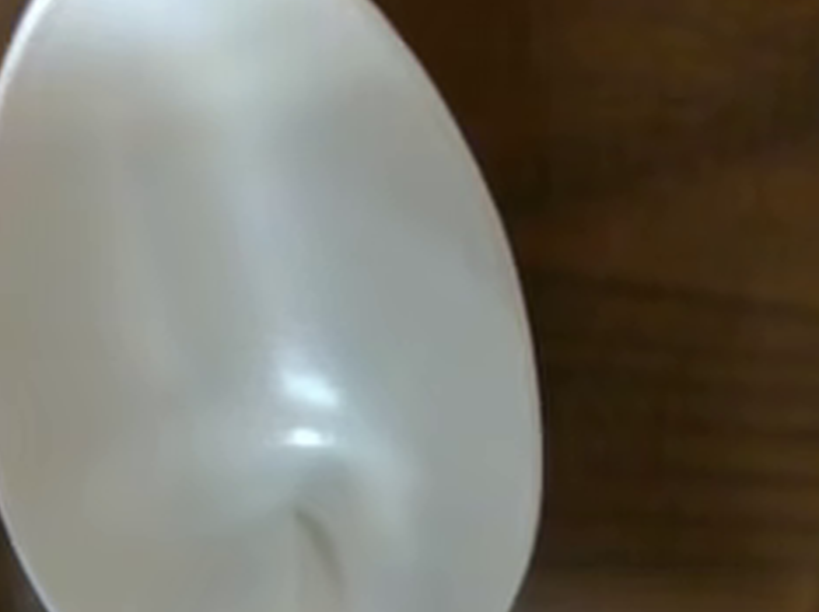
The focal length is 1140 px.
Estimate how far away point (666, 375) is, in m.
0.086
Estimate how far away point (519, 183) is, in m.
0.082
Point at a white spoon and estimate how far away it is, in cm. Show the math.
Pixel: (257, 407)
Opposite edges: (3, 505), (538, 416)
Apparent span = sqrt((538 - 3)**2 + (505 - 416)**2) = 542 px
Physical span ~ 4.1 cm
Depth = focal length * physical span / apparent span = 1140 * 4.1 / 542 = 8.6 cm
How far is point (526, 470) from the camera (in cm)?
8.5
